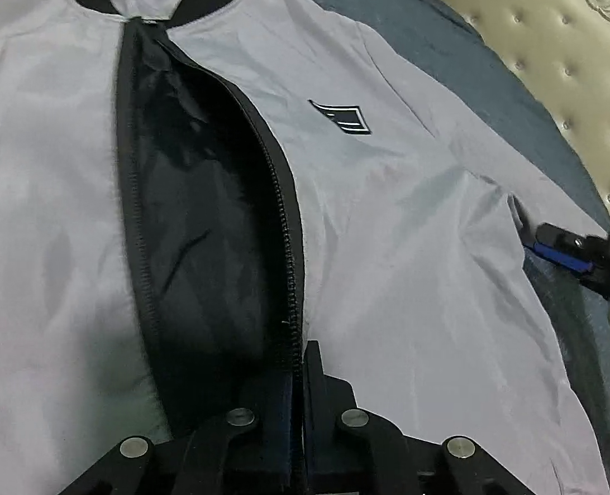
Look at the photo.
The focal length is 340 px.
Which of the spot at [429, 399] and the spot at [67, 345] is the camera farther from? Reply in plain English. The spot at [429, 399], by depth.
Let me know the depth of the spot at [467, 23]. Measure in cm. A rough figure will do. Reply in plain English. Estimated at 73 cm.
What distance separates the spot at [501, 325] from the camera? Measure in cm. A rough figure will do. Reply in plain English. Somewhere near 19 cm.
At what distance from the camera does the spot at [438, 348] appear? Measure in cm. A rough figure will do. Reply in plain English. About 17 cm from the camera.
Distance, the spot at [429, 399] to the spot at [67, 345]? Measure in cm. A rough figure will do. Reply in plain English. That's roughly 16 cm.
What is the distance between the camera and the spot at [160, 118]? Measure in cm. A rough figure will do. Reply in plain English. 15 cm or so.
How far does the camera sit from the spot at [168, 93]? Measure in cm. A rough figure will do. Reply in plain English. 17 cm.
